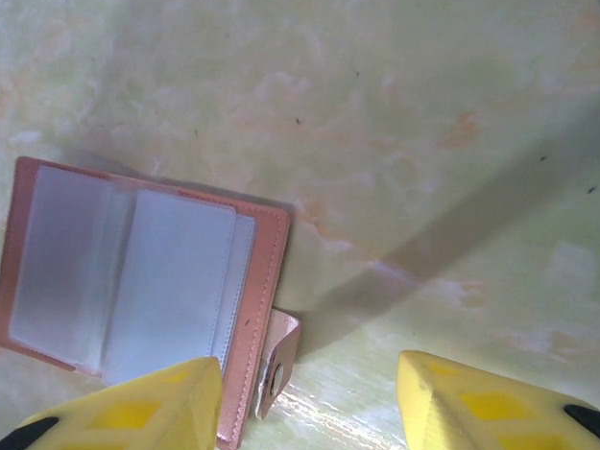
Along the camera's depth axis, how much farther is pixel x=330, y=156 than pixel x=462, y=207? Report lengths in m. 0.020 meters
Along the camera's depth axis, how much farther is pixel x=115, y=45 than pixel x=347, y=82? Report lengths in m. 0.054 meters
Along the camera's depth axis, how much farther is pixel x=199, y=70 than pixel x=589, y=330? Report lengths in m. 0.065 meters
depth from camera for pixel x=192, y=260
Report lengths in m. 0.165 meters
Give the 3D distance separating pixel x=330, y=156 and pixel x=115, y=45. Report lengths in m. 0.144 meters
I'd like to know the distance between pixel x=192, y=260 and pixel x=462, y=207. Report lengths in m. 0.112 meters
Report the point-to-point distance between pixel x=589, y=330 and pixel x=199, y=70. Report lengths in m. 0.188 meters
